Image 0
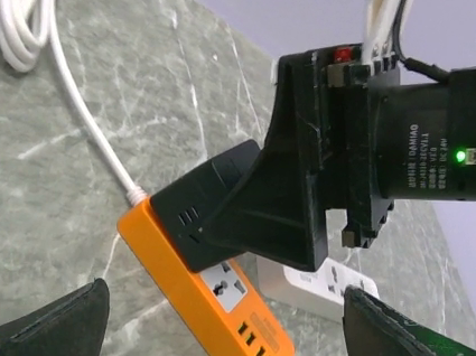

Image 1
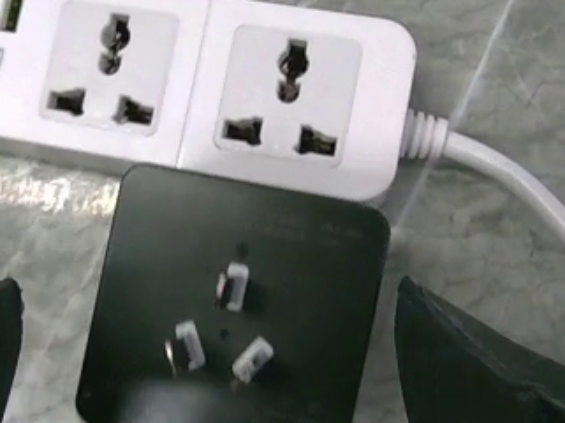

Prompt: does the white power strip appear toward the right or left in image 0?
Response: right

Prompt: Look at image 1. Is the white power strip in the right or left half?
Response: left

